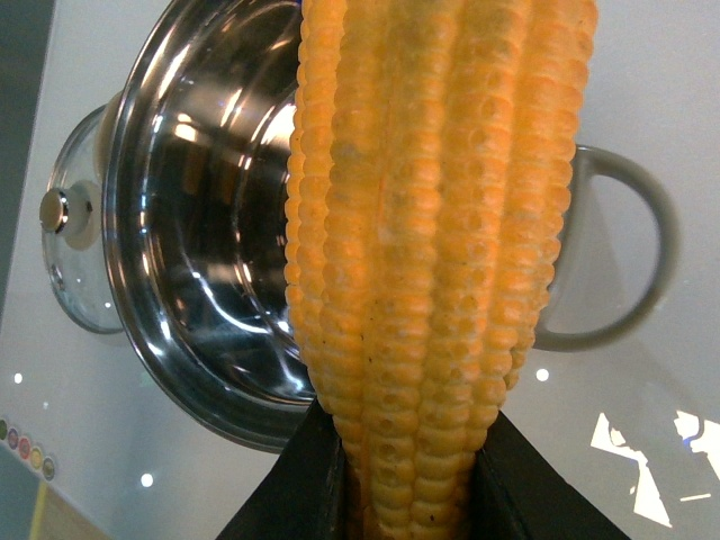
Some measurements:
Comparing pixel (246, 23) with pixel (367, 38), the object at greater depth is pixel (246, 23).
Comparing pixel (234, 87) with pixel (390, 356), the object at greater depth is pixel (234, 87).
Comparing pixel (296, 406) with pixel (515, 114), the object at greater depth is pixel (296, 406).
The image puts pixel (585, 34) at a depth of 66 millimeters.
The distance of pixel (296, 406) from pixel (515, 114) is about 176 millimeters.
